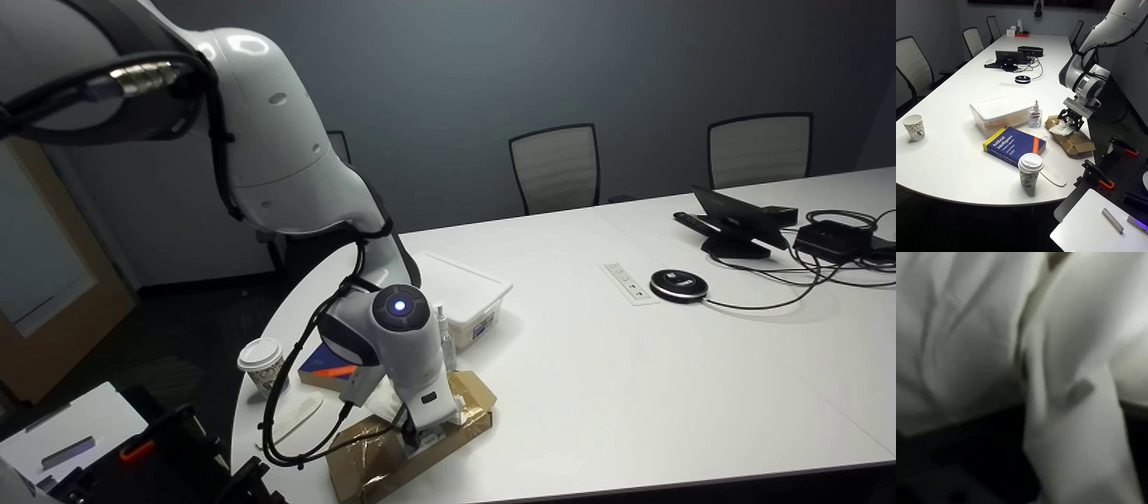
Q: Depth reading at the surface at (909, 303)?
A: 12.6 cm.
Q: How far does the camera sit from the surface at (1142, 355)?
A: 13.9 cm.
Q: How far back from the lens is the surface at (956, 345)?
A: 12.9 cm.
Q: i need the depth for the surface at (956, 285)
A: 12.5 cm.
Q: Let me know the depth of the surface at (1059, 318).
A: 13.1 cm.
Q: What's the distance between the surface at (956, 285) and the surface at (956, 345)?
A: 1.3 cm.
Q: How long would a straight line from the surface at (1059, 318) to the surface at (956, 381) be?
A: 2.6 cm.
